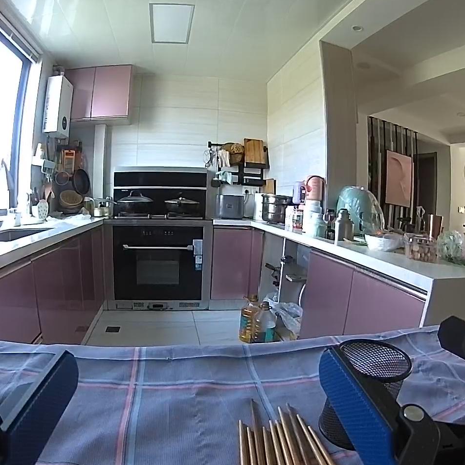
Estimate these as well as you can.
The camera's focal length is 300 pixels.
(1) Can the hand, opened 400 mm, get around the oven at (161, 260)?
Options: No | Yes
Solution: No
